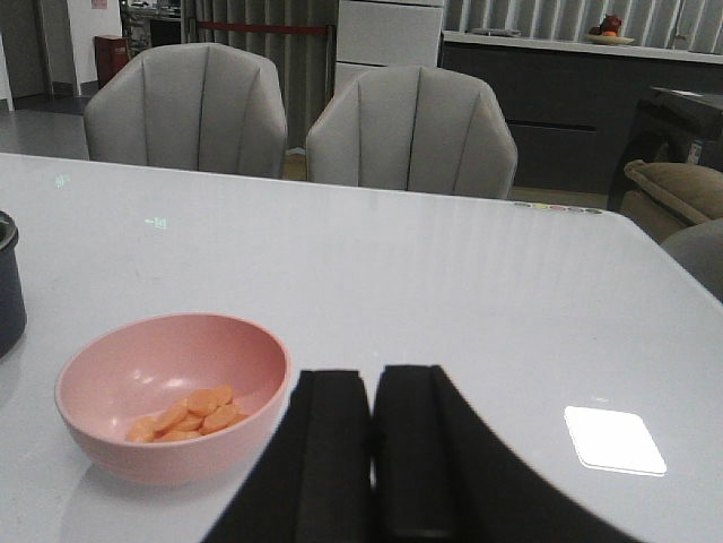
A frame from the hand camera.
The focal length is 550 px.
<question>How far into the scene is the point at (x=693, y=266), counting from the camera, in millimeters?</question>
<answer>711 mm.</answer>
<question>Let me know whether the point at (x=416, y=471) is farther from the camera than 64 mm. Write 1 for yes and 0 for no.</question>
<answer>1</answer>
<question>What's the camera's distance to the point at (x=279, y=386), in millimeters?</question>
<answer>368 mm from the camera.</answer>
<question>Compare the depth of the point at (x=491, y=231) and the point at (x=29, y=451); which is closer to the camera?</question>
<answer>The point at (x=29, y=451) sits closer.</answer>
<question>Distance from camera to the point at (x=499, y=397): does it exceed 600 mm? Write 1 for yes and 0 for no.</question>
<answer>0</answer>
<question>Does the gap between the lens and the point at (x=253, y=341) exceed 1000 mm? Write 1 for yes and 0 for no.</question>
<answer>0</answer>
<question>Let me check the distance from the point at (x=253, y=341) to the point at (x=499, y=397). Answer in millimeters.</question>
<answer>About 193 mm.</answer>
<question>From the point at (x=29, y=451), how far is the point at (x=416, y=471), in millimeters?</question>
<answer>My estimate is 349 mm.</answer>
